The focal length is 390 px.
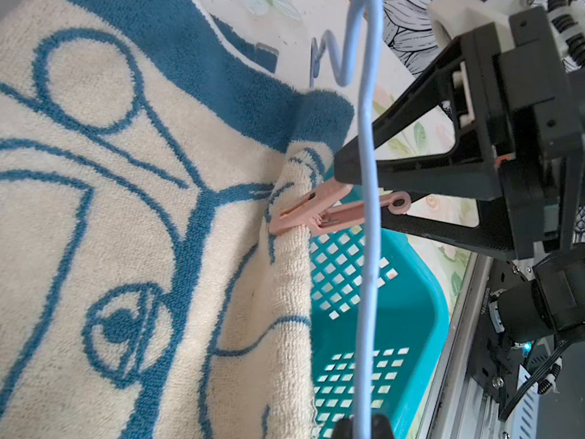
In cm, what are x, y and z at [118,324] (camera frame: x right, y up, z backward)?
(-6.9, -4.1, -18.1)

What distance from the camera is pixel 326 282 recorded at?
332 mm

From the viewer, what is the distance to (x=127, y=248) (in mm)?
196

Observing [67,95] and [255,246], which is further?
[255,246]

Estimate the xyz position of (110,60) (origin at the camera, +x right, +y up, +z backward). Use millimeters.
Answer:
(-86, 73, -214)

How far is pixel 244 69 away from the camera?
27.1 centimetres

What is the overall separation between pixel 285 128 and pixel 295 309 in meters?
0.132

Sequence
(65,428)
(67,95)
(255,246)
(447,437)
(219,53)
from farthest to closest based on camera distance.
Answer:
(447,437)
(219,53)
(255,246)
(67,95)
(65,428)

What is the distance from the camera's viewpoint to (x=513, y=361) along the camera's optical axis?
0.433 m

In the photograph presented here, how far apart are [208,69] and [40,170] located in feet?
0.351

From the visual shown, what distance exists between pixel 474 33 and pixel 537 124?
5.0 cm

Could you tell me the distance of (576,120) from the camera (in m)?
0.116

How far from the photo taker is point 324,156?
0.256m

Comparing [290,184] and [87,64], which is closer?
[87,64]

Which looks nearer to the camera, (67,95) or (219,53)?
(67,95)

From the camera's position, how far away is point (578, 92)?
0.141 m

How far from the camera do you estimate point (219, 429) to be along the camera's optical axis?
192 millimetres

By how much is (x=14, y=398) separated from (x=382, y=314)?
0.223 meters

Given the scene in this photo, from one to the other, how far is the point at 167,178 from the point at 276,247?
64 mm

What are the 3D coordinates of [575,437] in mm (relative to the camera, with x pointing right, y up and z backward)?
(358, -260, -443)

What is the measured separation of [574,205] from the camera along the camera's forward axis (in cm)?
14.4

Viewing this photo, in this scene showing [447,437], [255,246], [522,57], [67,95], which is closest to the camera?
[522,57]

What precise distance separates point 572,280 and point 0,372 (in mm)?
428
